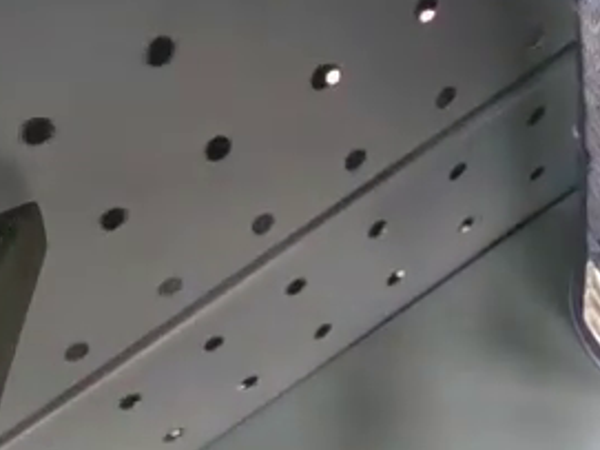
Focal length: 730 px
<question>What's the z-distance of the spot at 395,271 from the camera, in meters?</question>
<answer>0.197</answer>
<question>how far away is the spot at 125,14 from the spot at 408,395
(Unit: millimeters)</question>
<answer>125</answer>
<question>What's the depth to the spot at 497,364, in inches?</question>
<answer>7.6</answer>
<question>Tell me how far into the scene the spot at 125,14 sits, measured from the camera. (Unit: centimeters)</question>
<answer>11.5</answer>
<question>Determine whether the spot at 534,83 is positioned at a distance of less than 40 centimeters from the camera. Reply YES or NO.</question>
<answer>YES</answer>
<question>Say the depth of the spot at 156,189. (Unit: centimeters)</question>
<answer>13.9</answer>
